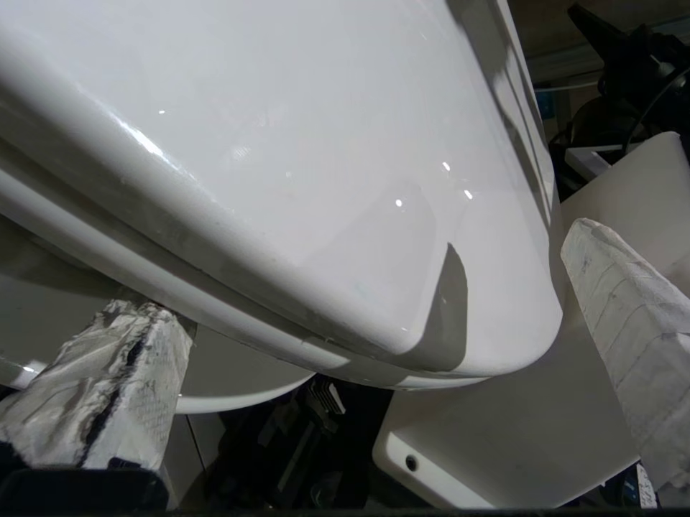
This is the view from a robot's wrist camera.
Q: I'd like the distance from the camera to point (x=427, y=462).
A: 13.8 inches
Q: Point (x=589, y=146) closer than 50 inches to the lens?
A: yes
Q: Tell me the distance from the viewpoint to point (x=527, y=449).
A: 12.3 inches
Q: What's the depth to point (x=282, y=422)?
A: 21.7 inches
Q: Next, the distance between point (x=579, y=413) and point (x=282, y=422).
A: 14.2 inches
Q: Say the depth of point (x=560, y=489).
A: 12.7 inches
Q: Which is the more distant of point (x=185, y=433) and point (x=579, y=413)?
A: point (x=185, y=433)
Q: How far is point (x=427, y=462) to point (x=560, y=489)?
A: 3.6 inches
